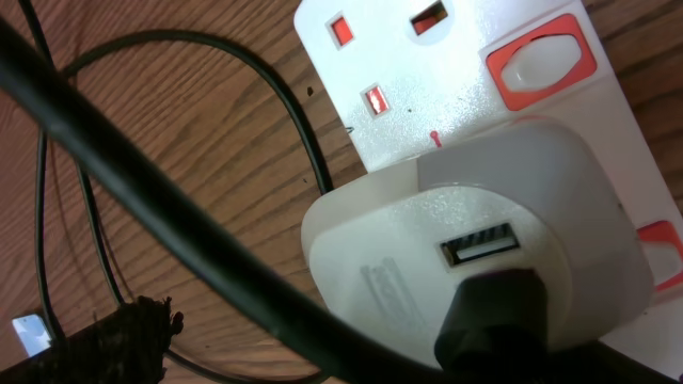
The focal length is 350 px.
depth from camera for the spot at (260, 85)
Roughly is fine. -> Relative to the camera, the spot at (260, 85) sits at a depth of 0.15 metres.
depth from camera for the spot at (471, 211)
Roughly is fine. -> Relative to the camera, the spot at (471, 211) sits at a depth of 0.06 metres.
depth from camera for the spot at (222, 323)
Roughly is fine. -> Relative to the camera, the spot at (222, 323) sits at a depth of 0.20 metres.
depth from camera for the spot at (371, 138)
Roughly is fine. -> Relative to the camera, the spot at (371, 138) sits at a depth of 0.10 metres.
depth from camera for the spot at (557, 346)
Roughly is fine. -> Relative to the camera, the spot at (557, 346) sits at a depth of 0.06 metres.
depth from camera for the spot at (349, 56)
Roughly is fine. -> Relative to the camera, the spot at (349, 56) sits at a depth of 0.10 metres.
